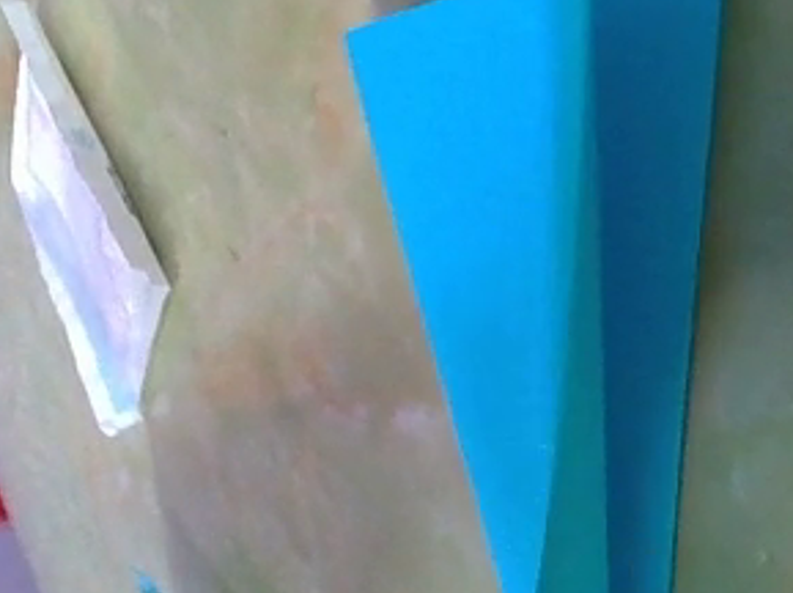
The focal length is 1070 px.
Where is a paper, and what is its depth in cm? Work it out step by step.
Location: (102, 234)
Edges: (2, 0), (142, 381)
Apparent size = sqrt((142 - 2)**2 + (381 - 0)**2) = 406 px
Real size ~ 11.7 cm
Distance = focal length * real size / apparent size = 1070 * 11.7 / 406 = 30.8 cm
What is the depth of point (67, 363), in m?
0.406
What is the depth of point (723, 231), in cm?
12.9
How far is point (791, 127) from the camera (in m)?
0.117
